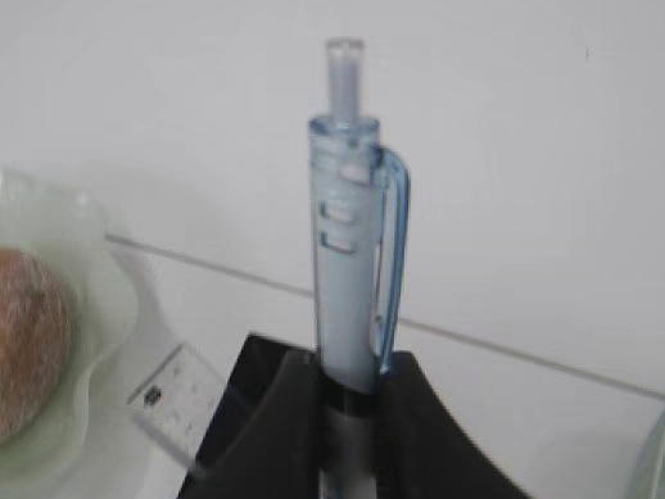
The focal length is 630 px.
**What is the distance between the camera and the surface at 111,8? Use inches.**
Estimated at 21.6 in.

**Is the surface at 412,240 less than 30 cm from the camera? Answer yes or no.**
No.

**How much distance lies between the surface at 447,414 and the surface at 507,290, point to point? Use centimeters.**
Close to 29.8 cm.

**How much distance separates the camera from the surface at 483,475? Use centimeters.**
It's about 7.7 cm away.

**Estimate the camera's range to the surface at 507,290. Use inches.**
About 14.9 in.

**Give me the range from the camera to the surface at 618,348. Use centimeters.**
That's 35.3 cm.

